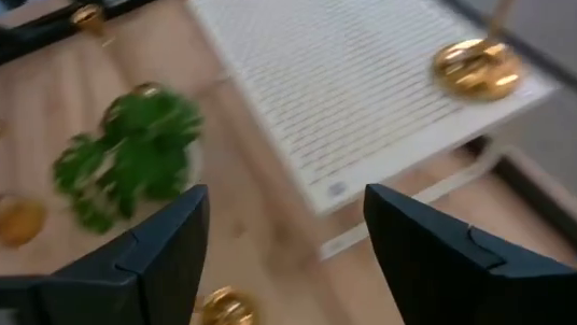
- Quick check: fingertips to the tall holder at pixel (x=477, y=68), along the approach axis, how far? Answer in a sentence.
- The forward distance from the fingertips along the tool axis to the tall holder at pixel (x=477, y=68) is 18.8 centimetres.
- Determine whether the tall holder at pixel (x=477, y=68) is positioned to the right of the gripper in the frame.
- Yes
